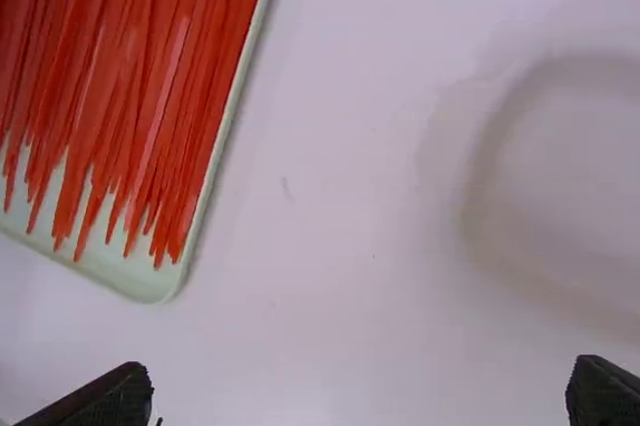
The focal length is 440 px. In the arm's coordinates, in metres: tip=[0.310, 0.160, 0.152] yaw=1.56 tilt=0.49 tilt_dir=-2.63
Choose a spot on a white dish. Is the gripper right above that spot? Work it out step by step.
White dish: at (602, 197)
Going straight down, the gripper lands at: (439, 268)
Gap right in the image ≈ 0.093 m
Gap up in the image ≈ 0.042 m
Image right, in the arm's axes = (cos(yaw), sin(yaw)) = (cos(1.56), sin(1.56)) = (0.011, 1.000)
Image up, in the arm's axes = (-sin(yaw), cos(yaw)) = (-1.000, 0.011)
Move = gap right × image right + gap up × image up = 0.093 × (0.011, 1.000) + 0.042 × (-1.000, 0.011) = (-0.041, 0.093) m
New position = tip + move = (0.310, 0.160) + (-0.041, 0.093) = (0.269, 0.253) m
Distance to move = √((-0.041)² + 0.093²) = 0.102 m
Lined up (within 0.02 m)? 0.102 ≥ 0.02, so no
